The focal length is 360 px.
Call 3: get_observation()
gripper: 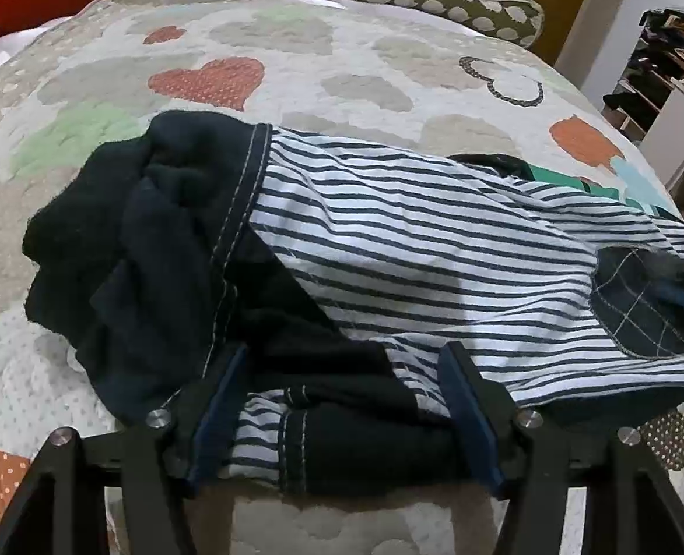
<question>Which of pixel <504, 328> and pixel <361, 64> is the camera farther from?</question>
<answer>pixel <361, 64></answer>
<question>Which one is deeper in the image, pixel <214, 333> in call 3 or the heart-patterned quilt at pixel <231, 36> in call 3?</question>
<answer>the heart-patterned quilt at pixel <231, 36> in call 3</answer>
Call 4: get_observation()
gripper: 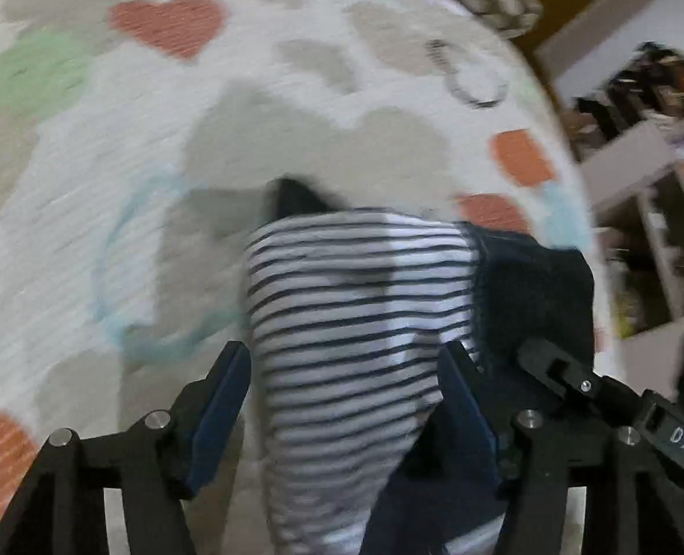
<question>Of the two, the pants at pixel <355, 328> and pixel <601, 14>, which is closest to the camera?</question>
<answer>the pants at pixel <355, 328></answer>
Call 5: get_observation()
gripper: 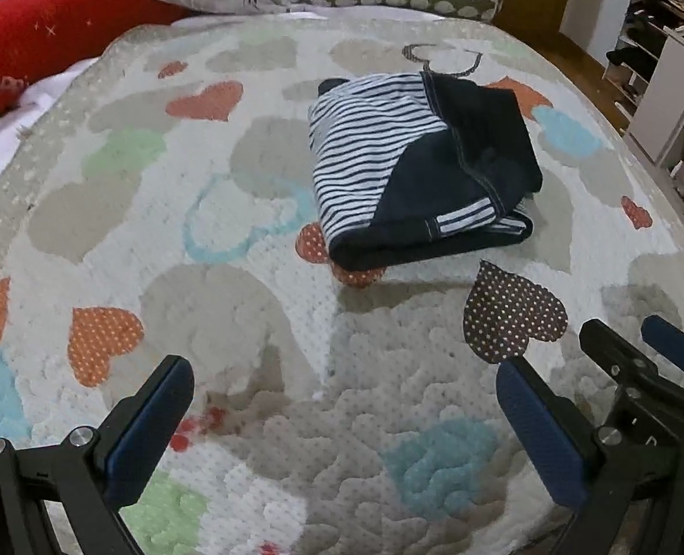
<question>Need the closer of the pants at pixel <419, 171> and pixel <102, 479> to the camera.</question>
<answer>pixel <102, 479></answer>
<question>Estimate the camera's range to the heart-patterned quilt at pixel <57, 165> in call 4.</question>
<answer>12.5 centimetres</answer>
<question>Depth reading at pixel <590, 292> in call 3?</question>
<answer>14.3 centimetres</answer>
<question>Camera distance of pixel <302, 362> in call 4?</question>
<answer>12.5 centimetres</answer>
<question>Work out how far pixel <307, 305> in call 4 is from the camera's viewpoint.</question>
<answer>12.8 centimetres</answer>
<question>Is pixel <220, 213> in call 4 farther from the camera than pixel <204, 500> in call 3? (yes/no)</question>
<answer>yes</answer>
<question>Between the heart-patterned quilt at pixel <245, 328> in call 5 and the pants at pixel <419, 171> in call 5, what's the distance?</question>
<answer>13.9 centimetres</answer>
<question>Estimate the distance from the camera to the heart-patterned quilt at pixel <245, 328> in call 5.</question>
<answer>19.3 centimetres</answer>
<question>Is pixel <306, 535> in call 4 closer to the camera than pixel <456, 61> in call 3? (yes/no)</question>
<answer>yes</answer>
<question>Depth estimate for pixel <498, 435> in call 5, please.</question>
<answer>16.1 centimetres</answer>
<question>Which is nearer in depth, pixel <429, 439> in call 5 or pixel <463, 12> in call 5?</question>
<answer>pixel <429, 439> in call 5</answer>
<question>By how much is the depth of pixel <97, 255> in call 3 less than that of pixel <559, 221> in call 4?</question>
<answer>22.2 centimetres</answer>
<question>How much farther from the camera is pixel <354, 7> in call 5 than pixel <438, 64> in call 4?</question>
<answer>23.0 centimetres</answer>
